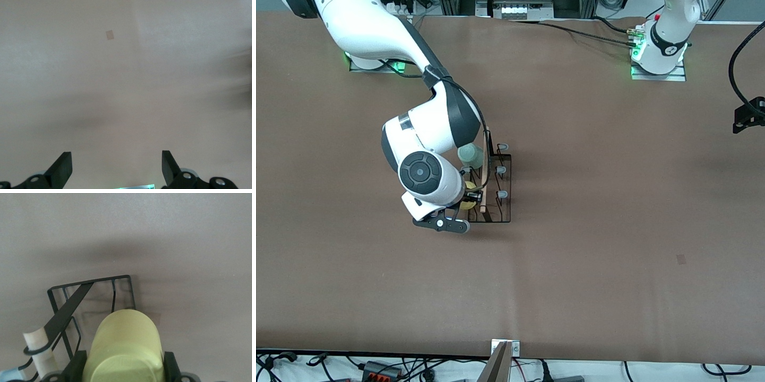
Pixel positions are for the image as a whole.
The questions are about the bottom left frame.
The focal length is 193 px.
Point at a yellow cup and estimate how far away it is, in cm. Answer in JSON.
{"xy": [125, 361], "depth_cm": 12.5}
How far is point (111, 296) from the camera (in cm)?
31.0
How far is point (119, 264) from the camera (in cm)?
29.5
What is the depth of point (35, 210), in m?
0.27
